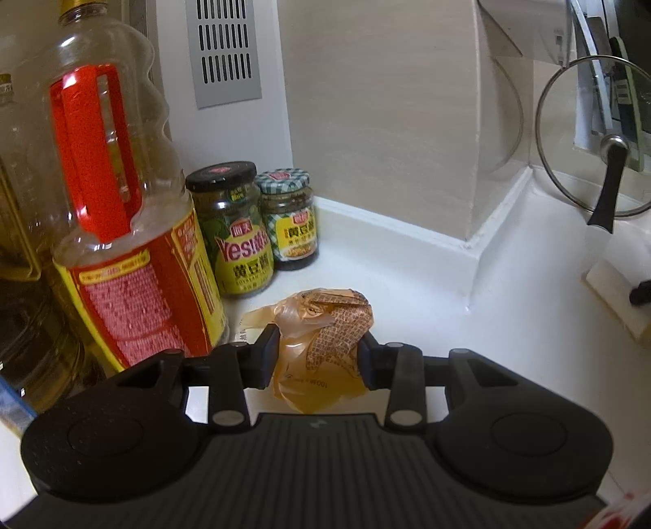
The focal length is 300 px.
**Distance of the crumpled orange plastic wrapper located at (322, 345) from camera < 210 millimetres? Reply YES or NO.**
YES

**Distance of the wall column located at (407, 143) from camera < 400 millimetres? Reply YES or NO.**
YES

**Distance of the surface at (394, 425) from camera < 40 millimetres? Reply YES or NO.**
NO

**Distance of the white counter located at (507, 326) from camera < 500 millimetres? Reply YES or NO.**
YES

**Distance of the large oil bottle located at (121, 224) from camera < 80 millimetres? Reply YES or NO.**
NO

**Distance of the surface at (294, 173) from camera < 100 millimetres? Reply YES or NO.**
NO

